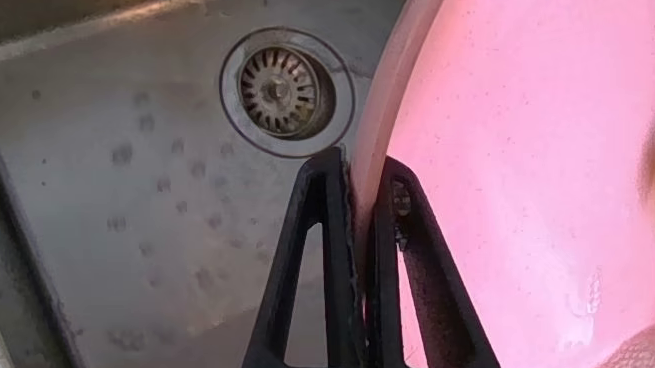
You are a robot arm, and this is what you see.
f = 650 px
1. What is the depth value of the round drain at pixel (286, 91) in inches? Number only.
21.5
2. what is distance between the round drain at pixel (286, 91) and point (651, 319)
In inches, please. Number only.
14.6
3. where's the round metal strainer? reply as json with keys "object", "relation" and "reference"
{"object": "round metal strainer", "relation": "in", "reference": "metal sink"}
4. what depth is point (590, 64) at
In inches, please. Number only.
7.4
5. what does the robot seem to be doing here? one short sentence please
it seems to be gripping the rim of a pink item over a sink.
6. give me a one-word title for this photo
sink
